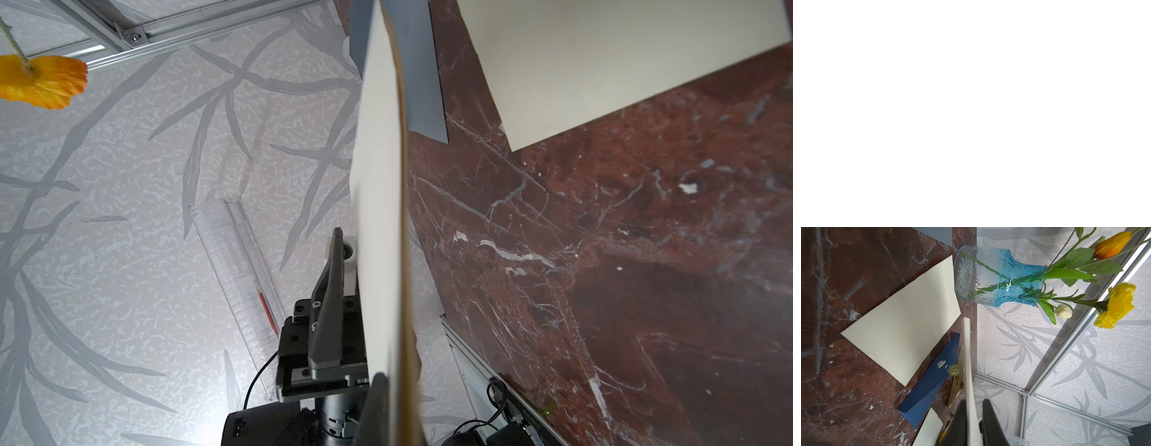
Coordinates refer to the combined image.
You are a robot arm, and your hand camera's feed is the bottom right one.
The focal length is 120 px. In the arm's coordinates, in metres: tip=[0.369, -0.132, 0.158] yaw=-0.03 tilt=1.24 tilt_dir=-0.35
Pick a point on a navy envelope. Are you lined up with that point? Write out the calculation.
Navy envelope: pixel (933, 376)
Spot straight below the gripper: (846, 353)
Offset right in the image: about 0.064 m
Offset up in the image: about -0.145 m
Image right, in the arm's axes = (cos(yaw), sin(yaw)) = (cos(-0.03), sin(-0.03)) = (1.000, -0.030)
Image up, in the arm's axes = (-sin(yaw), cos(yaw)) = (0.030, 1.000)
Move = offset right * image right + offset up * image up = 0.064 * (1.000, -0.030) + (-0.145) * (0.030, 1.000) = (0.060, -0.147) m
New position = tip + move = (0.369, -0.132) + (0.060, -0.147) = (0.429, -0.279) m
Distance to move = sqrt(0.060^2 + (-0.147)^2) = 0.159 m
Lined up (within 0.02 m)? 0.159 >= 0.02, so no
